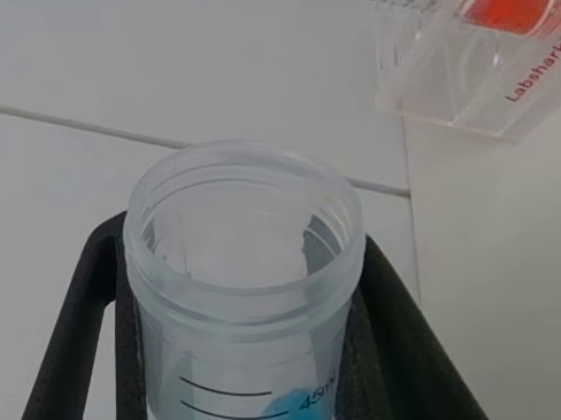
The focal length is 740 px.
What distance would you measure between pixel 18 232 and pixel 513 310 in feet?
0.814

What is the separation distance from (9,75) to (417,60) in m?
0.226

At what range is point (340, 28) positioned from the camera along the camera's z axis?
528 millimetres

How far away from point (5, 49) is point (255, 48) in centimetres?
15.9

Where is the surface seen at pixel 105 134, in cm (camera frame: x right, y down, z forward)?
(-10.1, -4.3, 41.9)

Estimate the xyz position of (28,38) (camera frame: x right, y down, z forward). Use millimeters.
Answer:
(-150, -102, 430)

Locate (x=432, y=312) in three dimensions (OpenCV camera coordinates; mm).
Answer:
(83, 58, 427)

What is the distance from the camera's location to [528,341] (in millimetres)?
363

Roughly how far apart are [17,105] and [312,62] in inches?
7.72

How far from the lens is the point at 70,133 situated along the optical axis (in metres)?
0.409

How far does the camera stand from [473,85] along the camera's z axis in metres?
0.351

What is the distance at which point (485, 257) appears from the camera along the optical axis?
395 millimetres

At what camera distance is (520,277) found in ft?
1.214

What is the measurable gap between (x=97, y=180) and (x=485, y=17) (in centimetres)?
20.8

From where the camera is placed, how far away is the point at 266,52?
49.2cm

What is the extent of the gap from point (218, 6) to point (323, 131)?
0.359 ft

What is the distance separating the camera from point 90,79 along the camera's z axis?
0.431 meters

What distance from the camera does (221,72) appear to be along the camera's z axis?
1.544 ft
